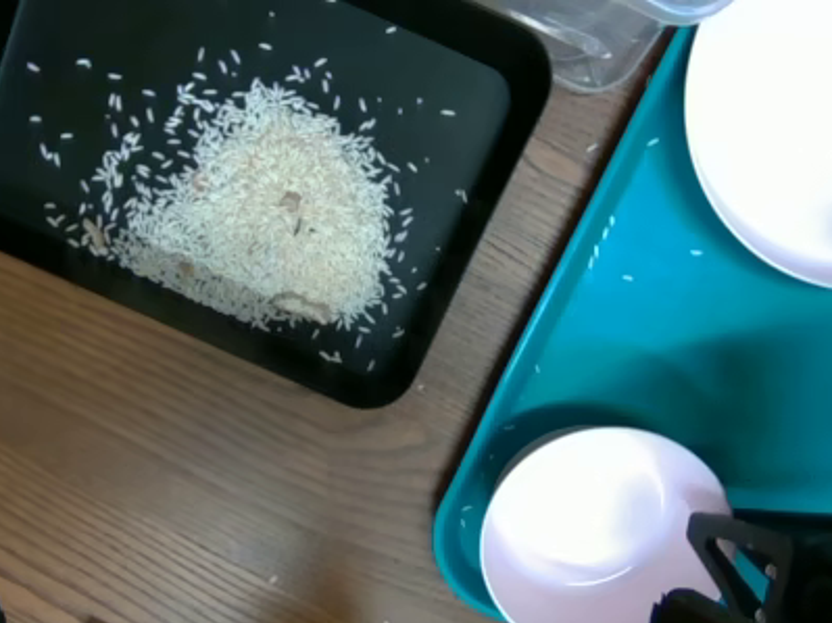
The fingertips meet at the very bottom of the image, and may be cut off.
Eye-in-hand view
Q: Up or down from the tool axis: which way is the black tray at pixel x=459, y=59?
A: up
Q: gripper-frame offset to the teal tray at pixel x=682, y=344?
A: right 181 mm, down 65 mm, forward 248 mm
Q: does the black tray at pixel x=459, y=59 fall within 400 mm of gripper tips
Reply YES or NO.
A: YES
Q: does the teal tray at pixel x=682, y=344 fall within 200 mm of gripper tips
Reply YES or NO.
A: NO
